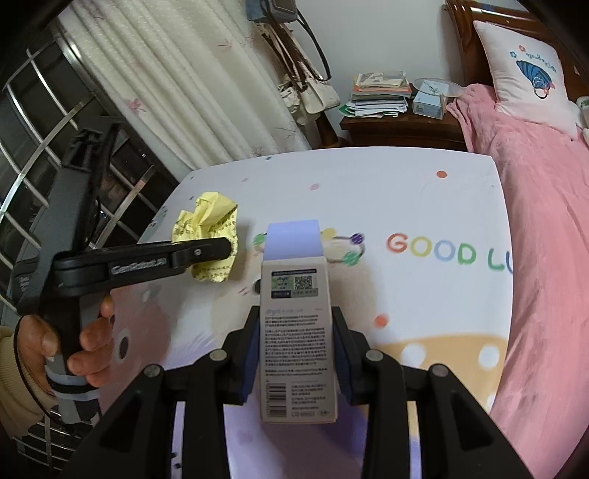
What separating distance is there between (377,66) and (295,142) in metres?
0.575

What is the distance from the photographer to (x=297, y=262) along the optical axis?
0.387 feet

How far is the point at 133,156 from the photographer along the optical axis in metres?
0.566

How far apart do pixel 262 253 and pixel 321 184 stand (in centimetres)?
11.3

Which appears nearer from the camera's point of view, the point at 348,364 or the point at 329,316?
the point at 348,364

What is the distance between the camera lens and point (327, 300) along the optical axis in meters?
0.107

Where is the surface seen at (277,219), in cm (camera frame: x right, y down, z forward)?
(-2.1, -4.1, 26.9)

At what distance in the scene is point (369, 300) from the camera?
168 millimetres

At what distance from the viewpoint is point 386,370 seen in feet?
0.216

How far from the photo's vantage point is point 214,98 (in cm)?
48.8

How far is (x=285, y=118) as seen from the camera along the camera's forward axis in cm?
64.2

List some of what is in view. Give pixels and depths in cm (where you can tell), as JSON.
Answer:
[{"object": "pillow", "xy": [523, 66]}, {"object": "pink blanket", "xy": [545, 228]}, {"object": "slim grey carton", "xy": [296, 324], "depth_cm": 10.3}, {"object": "nightstand", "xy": [398, 125], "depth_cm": 61.9}, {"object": "table cover", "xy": [405, 206], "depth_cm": 20.1}]

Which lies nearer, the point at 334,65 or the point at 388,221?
the point at 388,221

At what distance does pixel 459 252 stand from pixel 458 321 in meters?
0.060

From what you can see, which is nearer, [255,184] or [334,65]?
[255,184]

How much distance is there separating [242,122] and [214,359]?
66.3cm

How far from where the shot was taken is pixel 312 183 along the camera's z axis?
28.1cm

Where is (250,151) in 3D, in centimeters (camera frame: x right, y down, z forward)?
(-13.7, -31.2, 63.9)
